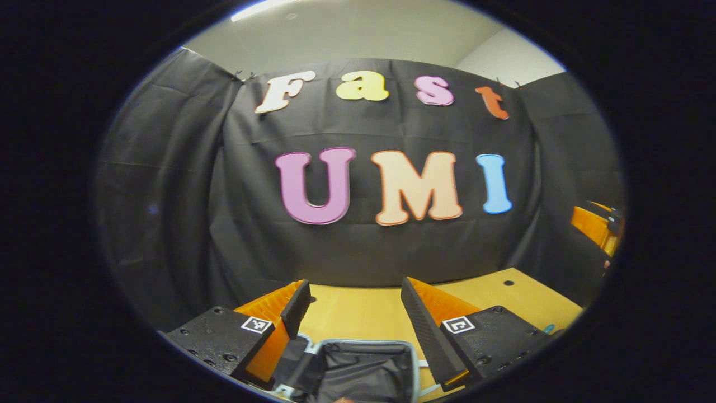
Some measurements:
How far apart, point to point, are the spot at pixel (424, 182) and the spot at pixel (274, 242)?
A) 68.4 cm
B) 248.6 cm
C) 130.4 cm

A

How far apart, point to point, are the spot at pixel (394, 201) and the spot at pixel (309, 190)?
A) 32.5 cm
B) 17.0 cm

A

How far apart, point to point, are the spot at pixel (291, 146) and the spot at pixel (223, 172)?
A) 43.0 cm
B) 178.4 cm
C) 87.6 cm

A

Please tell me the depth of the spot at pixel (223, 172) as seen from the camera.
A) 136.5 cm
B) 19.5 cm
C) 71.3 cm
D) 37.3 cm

C

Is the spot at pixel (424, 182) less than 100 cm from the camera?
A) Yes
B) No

A

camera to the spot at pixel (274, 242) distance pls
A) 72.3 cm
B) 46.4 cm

A

